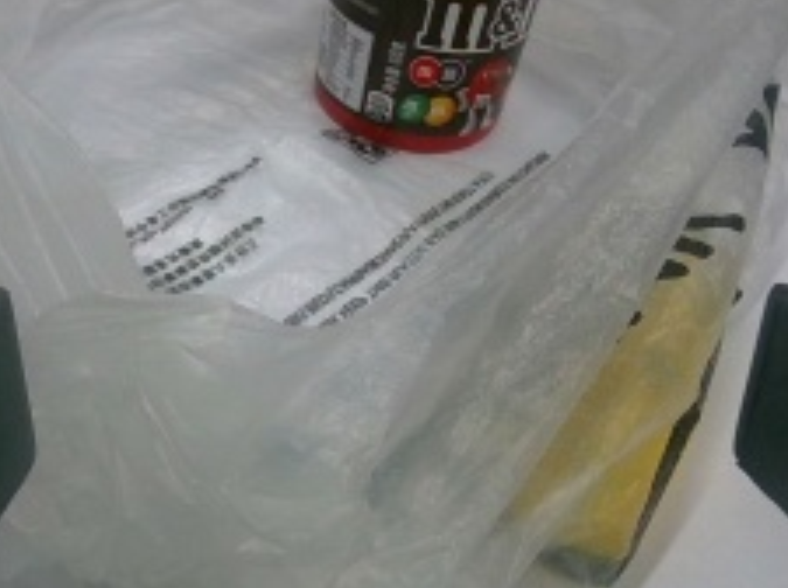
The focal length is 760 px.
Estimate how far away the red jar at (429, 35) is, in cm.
22.4
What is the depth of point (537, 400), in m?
0.133
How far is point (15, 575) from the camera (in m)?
0.129
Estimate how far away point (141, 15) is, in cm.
27.4
